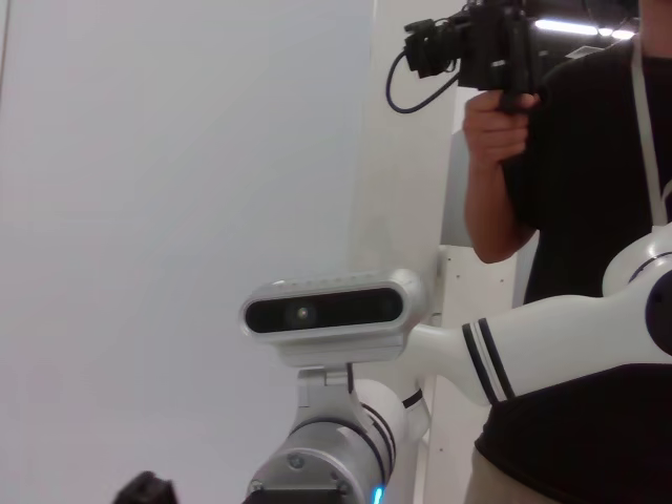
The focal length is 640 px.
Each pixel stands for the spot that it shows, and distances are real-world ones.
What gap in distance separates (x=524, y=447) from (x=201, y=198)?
0.474 meters

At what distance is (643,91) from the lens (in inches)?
26.44

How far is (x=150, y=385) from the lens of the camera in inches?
26.76

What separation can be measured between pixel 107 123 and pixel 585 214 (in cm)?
52.6

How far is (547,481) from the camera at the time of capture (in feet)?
2.442

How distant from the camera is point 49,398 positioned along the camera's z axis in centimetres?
68.1

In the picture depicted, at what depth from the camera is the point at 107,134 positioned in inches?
26.22

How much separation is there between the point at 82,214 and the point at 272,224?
198 mm

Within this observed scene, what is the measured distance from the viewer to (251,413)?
0.679 meters

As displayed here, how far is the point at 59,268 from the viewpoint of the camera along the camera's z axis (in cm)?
67.4

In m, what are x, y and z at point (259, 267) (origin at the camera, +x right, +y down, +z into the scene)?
(-0.073, 0.013, 0.670)

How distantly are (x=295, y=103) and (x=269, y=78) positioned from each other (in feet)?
0.121

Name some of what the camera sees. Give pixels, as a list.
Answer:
- ceiling lamp (571,27)

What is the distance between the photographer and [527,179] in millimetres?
768

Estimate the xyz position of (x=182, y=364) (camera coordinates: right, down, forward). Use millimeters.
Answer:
(-155, 116, 678)
